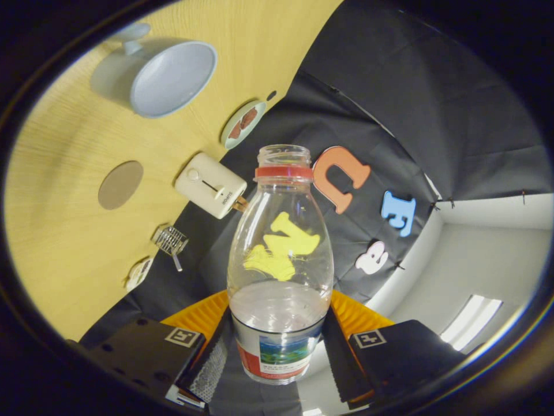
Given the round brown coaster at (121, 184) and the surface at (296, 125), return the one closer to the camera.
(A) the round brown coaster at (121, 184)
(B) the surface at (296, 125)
(A) the round brown coaster at (121, 184)

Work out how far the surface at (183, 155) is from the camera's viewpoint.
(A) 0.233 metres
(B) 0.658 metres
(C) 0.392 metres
(C) 0.392 metres

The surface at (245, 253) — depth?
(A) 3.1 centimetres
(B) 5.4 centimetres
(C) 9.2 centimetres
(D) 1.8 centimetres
(C) 9.2 centimetres

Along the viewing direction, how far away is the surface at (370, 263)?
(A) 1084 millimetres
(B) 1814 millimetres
(A) 1084 millimetres

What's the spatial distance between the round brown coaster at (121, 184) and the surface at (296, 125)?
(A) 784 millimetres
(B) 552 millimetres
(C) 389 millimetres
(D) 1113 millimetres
(A) 784 millimetres

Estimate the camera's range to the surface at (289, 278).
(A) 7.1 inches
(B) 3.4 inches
(B) 3.4 inches

